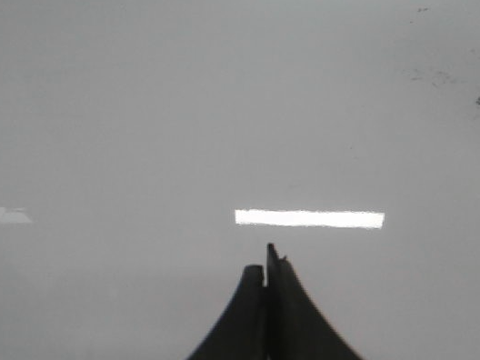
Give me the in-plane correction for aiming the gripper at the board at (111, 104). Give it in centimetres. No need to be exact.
Left: 12 centimeters, then up: 0 centimeters

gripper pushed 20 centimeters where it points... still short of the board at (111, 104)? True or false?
True

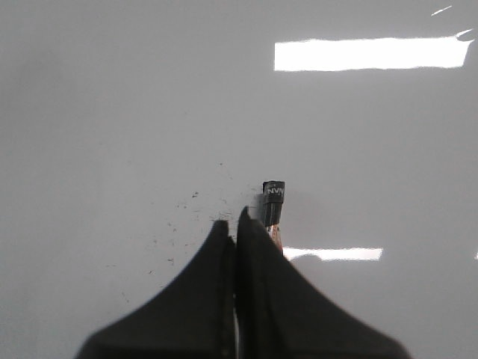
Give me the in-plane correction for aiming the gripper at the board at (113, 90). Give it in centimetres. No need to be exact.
Left: 13 centimeters, then up: 1 centimeter

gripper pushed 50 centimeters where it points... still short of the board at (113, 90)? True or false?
False

